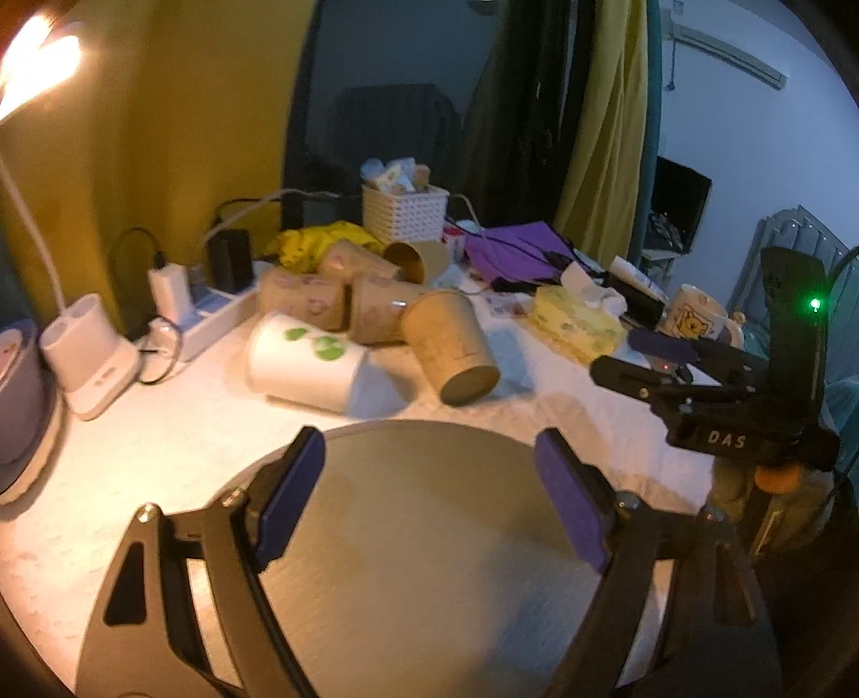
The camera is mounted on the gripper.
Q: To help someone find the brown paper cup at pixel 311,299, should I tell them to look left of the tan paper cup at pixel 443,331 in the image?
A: Yes
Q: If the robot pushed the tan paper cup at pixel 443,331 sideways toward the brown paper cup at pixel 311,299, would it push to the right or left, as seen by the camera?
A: Left
